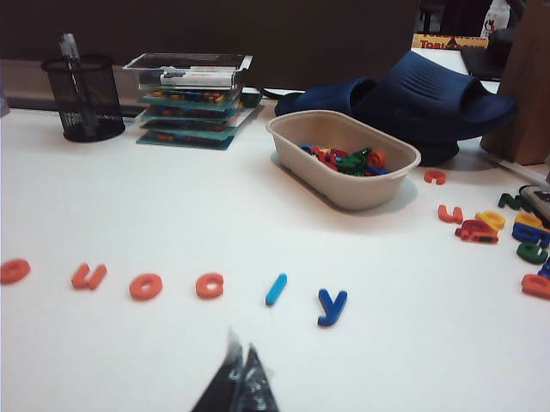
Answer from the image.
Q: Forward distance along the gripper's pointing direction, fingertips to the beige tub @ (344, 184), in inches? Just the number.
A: 10.8
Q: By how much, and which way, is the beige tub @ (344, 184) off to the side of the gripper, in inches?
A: right: 2.6
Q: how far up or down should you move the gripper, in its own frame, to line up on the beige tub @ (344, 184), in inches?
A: down: 4.0
